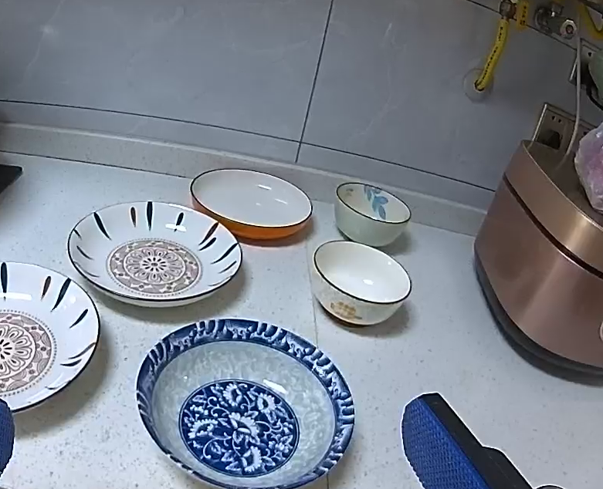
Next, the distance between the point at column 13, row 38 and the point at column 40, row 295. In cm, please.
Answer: 44.2 centimetres
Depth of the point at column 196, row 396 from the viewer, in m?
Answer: 0.346 metres
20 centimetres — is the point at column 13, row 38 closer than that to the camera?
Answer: no
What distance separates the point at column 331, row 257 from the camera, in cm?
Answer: 55.9 centimetres
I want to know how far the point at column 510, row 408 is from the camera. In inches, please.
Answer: 17.9 inches
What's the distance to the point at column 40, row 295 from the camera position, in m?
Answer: 0.384 metres
